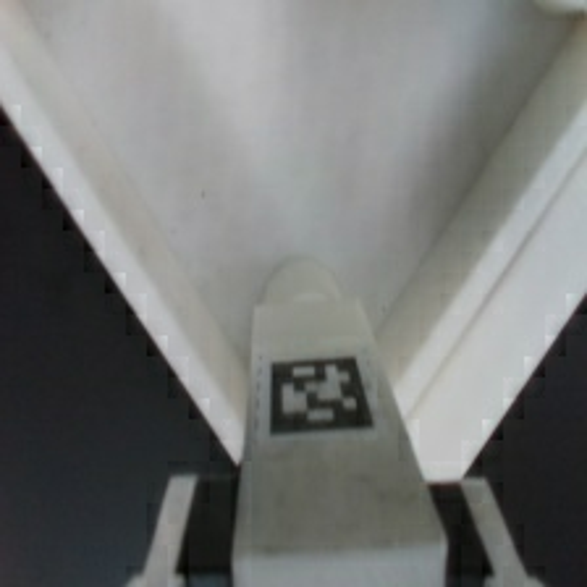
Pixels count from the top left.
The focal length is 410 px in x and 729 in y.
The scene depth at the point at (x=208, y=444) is 15.2 cm.
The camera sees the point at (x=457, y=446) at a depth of 12.8 cm.
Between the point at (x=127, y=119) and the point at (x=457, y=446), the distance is 11.8 cm.
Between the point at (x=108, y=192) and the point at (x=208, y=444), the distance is 6.3 cm.
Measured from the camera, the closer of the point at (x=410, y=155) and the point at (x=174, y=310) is the point at (x=174, y=310).
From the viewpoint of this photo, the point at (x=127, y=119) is 13.0 cm away.
